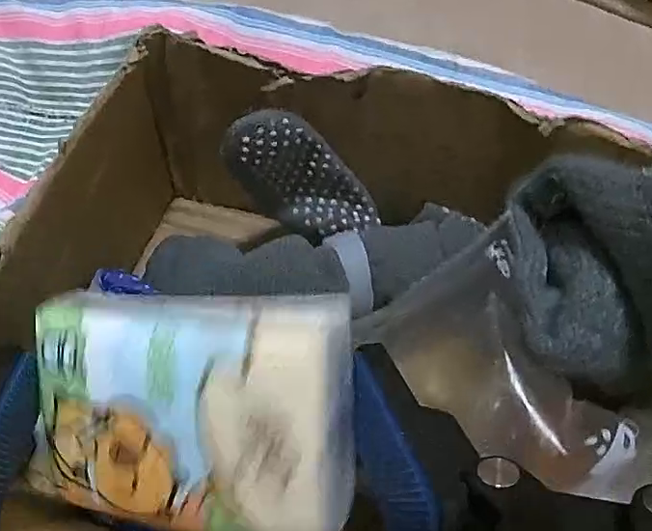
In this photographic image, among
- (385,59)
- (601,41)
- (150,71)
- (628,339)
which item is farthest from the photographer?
(601,41)

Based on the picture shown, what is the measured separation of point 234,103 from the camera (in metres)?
0.156

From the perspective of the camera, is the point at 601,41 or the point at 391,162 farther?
the point at 601,41

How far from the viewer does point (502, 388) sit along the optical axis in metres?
0.120

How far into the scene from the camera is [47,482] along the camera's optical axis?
10.1cm

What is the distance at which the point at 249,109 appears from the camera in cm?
15.6

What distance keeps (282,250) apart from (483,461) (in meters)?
0.081

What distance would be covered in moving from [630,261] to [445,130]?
5.8 centimetres

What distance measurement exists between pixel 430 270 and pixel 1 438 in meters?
0.104

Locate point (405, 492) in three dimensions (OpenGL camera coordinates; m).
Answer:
(0.014, -0.035, -0.088)

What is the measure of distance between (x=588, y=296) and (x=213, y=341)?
80 mm

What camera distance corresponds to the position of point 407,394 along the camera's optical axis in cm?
10.4

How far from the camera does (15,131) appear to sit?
0.225m

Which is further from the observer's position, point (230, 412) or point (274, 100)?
point (274, 100)

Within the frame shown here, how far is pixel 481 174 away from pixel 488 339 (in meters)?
0.047

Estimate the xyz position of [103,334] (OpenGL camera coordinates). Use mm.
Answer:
(-41, -13, -104)

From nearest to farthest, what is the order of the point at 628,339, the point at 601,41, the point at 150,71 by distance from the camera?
the point at 628,339
the point at 150,71
the point at 601,41

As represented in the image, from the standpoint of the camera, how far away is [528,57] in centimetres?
29.0

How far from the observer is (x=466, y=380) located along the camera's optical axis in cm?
12.4

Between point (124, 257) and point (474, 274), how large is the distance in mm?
99

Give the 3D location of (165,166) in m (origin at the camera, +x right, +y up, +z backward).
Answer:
(-0.049, 0.030, -0.175)

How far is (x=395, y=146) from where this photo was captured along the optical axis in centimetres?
15.5
